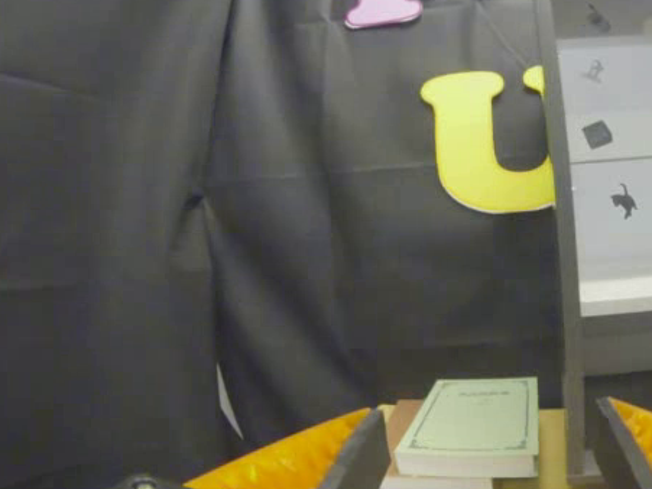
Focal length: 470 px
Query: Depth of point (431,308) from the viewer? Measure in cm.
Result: 90.5 cm
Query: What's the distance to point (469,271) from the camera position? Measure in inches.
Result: 34.0 in
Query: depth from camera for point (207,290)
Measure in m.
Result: 1.043 m
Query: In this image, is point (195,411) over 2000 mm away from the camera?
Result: no
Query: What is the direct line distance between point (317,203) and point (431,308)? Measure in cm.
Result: 34.2 cm
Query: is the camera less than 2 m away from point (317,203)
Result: yes
